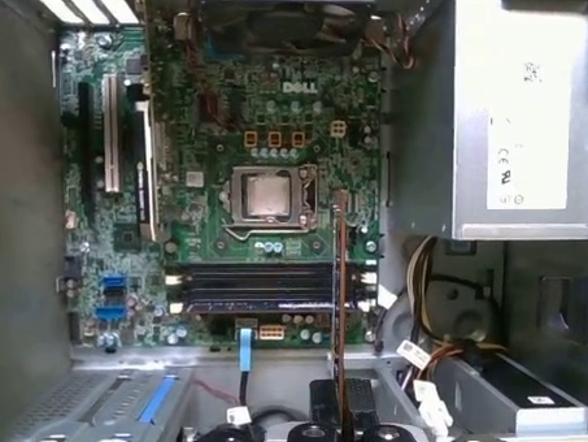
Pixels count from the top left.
(1) What depth would a depth sensor at the camera report for the green motherboard seen at (273, 122)? Use inches.
Solution: 15.9 in.
(2) At what distance from the camera does the surface at (488, 414) appear? Use inches.
Solution: 11.9 in.
(3) What distance separates the surface at (85, 137) from the camera? Use inches.
Solution: 15.5 in.
(4) nearer the camera? the surface at (575, 285) or the surface at (103, 316)
Solution: The surface at (575, 285).
